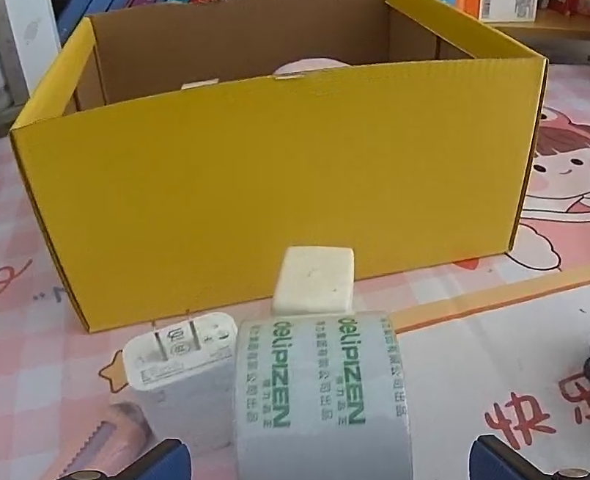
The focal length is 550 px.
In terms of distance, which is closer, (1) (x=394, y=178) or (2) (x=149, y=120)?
(2) (x=149, y=120)

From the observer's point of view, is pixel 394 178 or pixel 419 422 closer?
pixel 419 422

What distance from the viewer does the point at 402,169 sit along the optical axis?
0.250 m

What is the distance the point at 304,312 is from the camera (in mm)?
202

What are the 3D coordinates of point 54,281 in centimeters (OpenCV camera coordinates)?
(-14.6, 2.1, 30.8)

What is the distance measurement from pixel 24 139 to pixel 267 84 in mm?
101

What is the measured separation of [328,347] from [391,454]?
34mm

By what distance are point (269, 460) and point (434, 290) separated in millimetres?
175

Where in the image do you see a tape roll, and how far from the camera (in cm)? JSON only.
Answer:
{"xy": [324, 437], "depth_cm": 12.8}

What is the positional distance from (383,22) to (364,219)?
225mm

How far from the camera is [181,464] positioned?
127 mm

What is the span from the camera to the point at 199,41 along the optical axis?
39.7 cm

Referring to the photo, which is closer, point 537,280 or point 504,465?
point 504,465

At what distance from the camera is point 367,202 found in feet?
0.843

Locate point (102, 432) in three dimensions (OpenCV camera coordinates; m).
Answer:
(-0.080, 0.076, 0.204)

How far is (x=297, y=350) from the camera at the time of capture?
14.6cm

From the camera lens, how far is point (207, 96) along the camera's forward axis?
21.0cm

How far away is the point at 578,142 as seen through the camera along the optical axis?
414 mm
